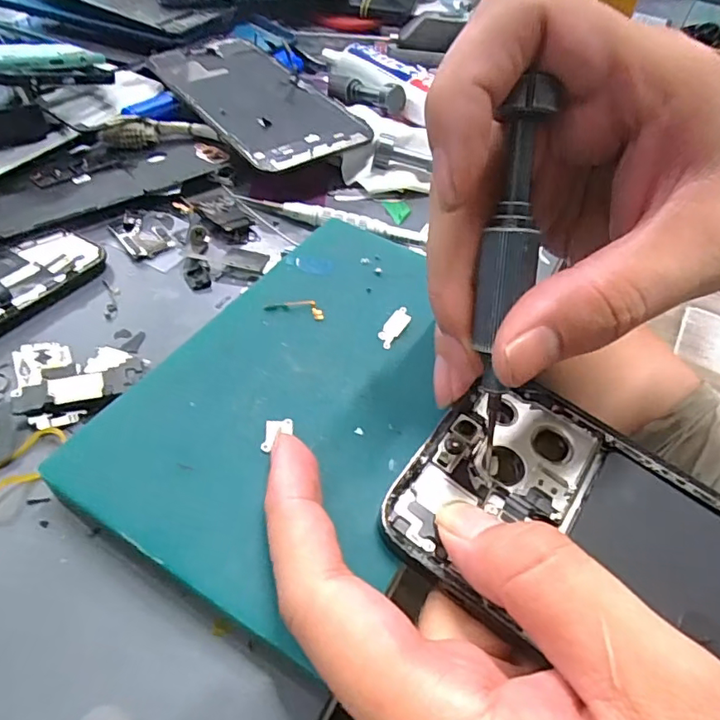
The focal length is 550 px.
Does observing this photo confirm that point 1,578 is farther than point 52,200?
No

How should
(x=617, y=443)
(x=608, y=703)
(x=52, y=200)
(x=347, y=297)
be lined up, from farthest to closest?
(x=52, y=200) → (x=347, y=297) → (x=617, y=443) → (x=608, y=703)

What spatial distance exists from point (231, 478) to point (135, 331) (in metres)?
0.092

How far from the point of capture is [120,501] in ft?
0.527

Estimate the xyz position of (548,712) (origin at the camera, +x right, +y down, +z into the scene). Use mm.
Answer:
(37, 69, 106)

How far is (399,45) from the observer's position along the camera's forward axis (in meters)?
0.410

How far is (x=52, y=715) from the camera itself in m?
0.139

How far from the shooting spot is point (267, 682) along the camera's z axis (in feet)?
0.486

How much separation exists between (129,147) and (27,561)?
0.755 ft

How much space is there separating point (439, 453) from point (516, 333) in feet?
0.168

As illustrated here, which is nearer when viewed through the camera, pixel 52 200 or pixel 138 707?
pixel 138 707

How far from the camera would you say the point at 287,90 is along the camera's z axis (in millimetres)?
333

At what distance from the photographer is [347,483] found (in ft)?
0.561

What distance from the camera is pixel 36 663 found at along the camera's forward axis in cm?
14.6

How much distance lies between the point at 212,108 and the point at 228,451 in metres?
0.227

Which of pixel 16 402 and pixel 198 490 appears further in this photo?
pixel 16 402

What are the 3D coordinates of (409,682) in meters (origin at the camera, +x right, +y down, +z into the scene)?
(0.010, 0.065, 0.110)

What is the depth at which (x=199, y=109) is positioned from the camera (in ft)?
1.034

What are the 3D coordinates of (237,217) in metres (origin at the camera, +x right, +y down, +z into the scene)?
(-0.061, -0.071, 0.273)

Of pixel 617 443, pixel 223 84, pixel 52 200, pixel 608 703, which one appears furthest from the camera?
pixel 223 84

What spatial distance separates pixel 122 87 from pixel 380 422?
0.299 metres

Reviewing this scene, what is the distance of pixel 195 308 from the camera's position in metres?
0.239

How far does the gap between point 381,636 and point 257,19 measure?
1.466ft
